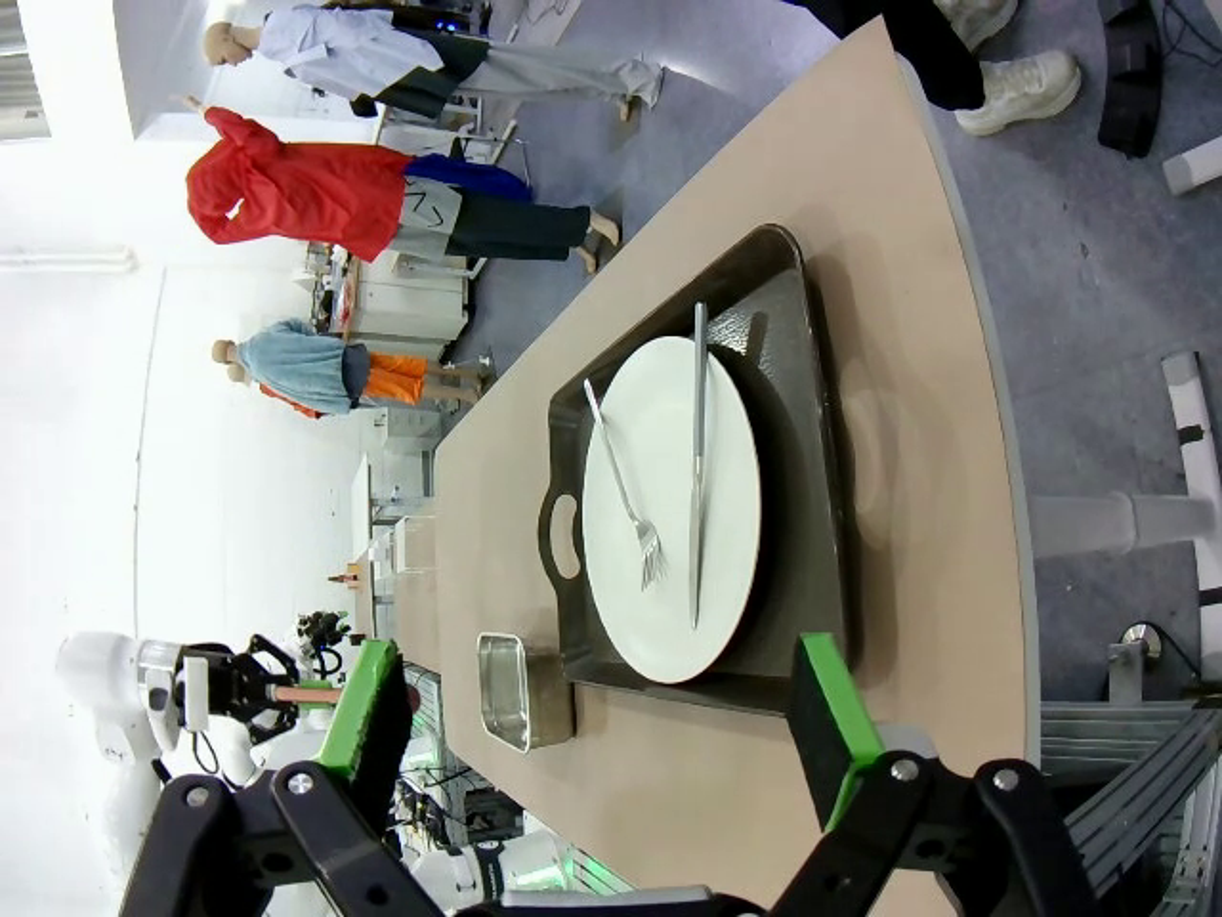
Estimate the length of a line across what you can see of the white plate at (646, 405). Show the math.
Real size ≈ 25.4 cm
Opposite edges: (671, 339), (671, 682)
Size in pixels = 682 - 339 = 343 px
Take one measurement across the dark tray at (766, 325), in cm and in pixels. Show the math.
Real size ≈ 29.0 cm
Opposite edges: (672, 299), (706, 704)
Size in pixels = √((706 - 672)² + (704 - 299)²) = 406 px
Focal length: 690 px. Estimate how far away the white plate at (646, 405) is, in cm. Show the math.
Distance from the camera = focal length · real size / size in pixels = 690 · 25.4 / 343 = 51.1 cm
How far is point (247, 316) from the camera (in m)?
4.630
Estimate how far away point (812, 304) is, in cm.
40.4
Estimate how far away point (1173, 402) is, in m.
0.804
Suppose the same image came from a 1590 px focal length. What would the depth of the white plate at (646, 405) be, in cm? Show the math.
Distance from the camera = focal length · real size / size in pixels = 1590 · 25.4 / 343 = 117.7 cm
